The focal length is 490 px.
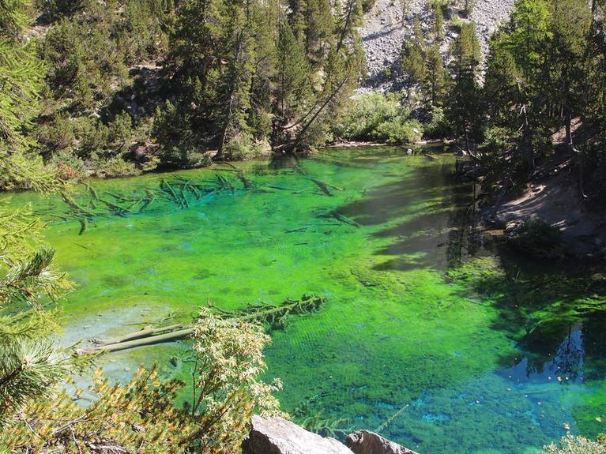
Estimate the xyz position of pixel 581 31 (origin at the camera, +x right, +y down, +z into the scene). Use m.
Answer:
(14.51, -10.15, 24.72)

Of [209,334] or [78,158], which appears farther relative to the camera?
[78,158]

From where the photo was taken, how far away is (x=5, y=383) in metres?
2.68

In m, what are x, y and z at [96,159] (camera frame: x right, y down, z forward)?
(-15.20, -5.04, 36.41)

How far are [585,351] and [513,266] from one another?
610 centimetres

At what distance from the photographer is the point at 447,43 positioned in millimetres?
63049

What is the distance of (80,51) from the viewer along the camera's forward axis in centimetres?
3941

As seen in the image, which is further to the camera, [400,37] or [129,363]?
[400,37]

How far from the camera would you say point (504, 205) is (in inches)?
982

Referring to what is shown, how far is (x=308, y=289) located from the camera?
17051 mm

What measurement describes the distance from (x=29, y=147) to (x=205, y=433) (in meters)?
4.89

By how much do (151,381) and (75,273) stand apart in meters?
11.8

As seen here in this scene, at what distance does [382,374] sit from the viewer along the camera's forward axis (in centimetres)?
1227

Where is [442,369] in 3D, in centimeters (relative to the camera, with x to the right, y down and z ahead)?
(355, 360, 1247)

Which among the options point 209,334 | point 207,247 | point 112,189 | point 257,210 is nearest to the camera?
point 209,334

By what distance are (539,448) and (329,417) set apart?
4.21 metres

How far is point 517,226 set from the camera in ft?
72.6

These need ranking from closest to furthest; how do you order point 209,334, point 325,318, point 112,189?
point 209,334 → point 325,318 → point 112,189

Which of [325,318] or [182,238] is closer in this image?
[325,318]

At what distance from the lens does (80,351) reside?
35.9 feet

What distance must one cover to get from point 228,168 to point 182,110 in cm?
767

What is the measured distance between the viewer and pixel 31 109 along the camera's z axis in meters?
6.30

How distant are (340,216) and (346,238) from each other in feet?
11.2
